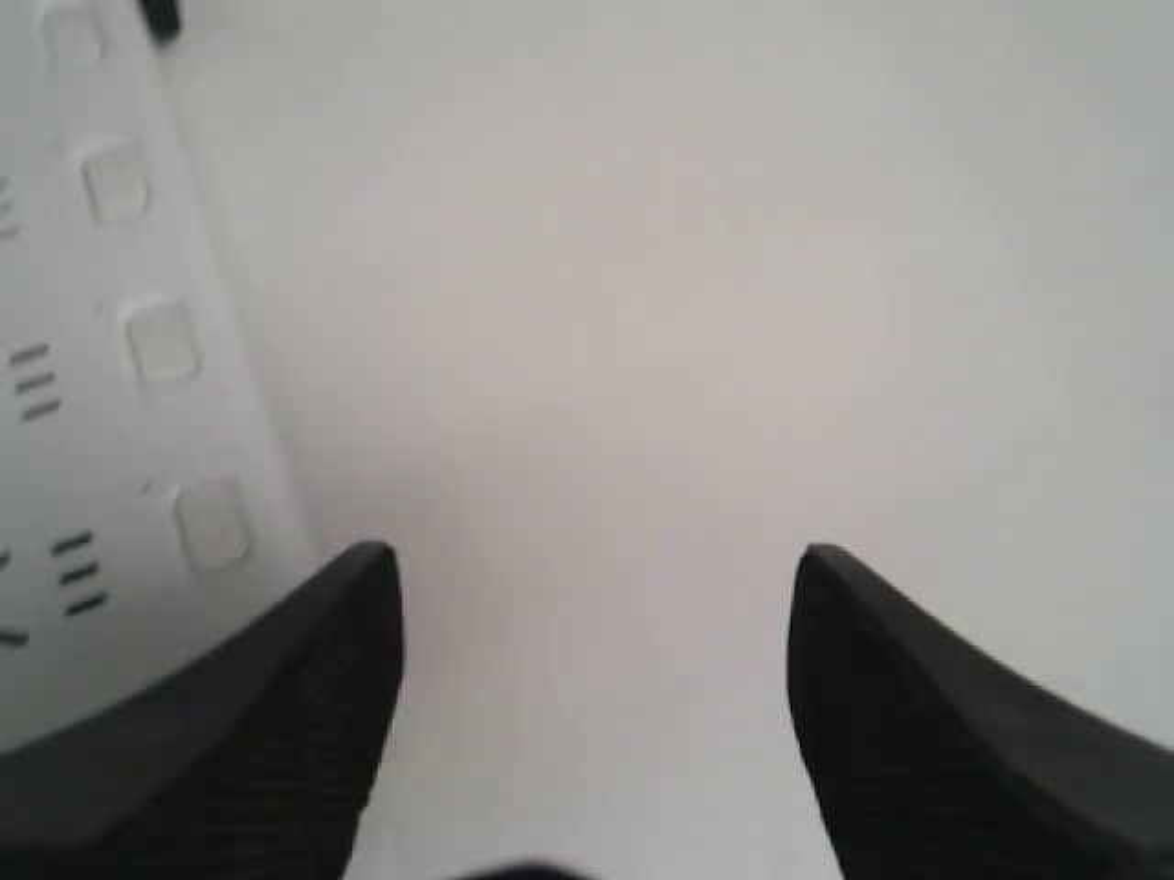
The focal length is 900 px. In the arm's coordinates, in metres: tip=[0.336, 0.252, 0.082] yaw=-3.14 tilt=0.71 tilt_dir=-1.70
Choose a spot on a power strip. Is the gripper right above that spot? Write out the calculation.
Power strip: pixel (74, 367)
Spot straight below the gripper: (532, 685)
Gap right in the image ~ -0.101 m
Gap up in the image ~ 0.061 m
Image right, in the arm's axes = (cos(yaw), sin(yaw)) = (cos(-3.14), sin(-3.14)) = (-1.000, -0.002)
Image up, in the arm's axes = (-sin(yaw), cos(yaw)) = (0.002, -1.000)
Move = gap right * image right + gap up * image up = -0.101 * (-1.000, -0.002) + 0.061 * (0.002, -1.000) = (0.101, -0.061) m
Goal = tip + move = (0.336, 0.252) + (0.101, -0.061) = (0.437, 0.191) m
Distance to move = sqrt(0.101**2 + (-0.061)**2) = 0.118 m
Lined up (within 0.02 m)? 0.118 >= 0.02, so no
